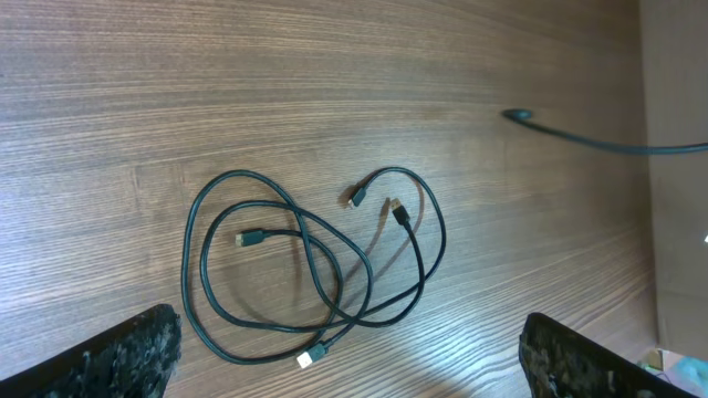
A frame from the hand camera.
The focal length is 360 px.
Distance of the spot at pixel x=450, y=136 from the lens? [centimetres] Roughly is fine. 48 cm
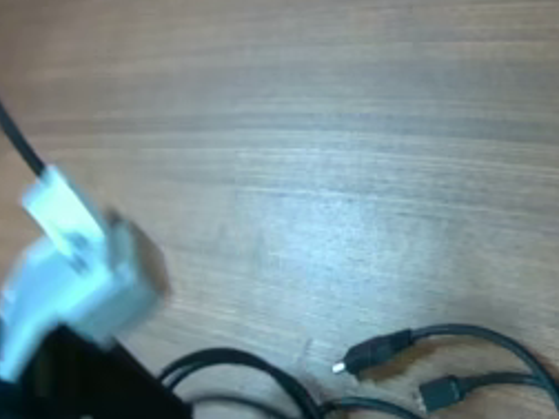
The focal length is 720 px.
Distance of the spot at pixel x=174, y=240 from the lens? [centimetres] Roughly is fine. 55 cm
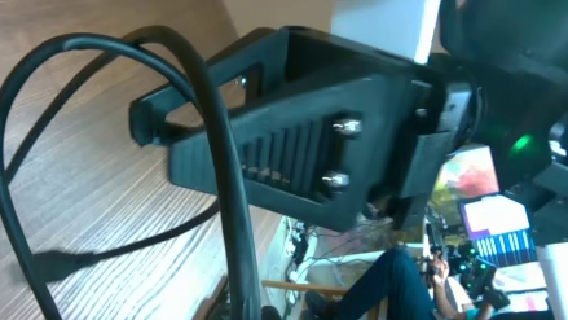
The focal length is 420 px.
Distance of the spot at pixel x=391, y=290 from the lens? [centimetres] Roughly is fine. 180 cm
